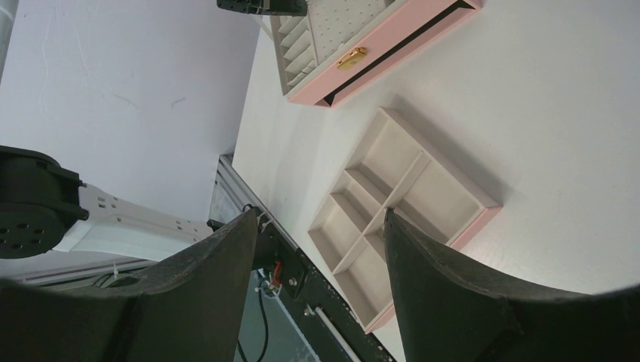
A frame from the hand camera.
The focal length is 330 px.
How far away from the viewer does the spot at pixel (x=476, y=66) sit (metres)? Around 0.31 m.
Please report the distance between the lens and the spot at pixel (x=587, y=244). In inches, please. Roughly 10 in from the viewpoint.
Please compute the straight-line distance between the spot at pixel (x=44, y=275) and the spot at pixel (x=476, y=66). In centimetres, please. Just about 90 cm.
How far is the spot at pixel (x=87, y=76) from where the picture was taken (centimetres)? Somewhere near 57 cm.
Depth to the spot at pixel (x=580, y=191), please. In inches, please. The spot at pixel (x=580, y=191) sits about 10 in away.
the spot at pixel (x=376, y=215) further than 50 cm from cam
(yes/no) no
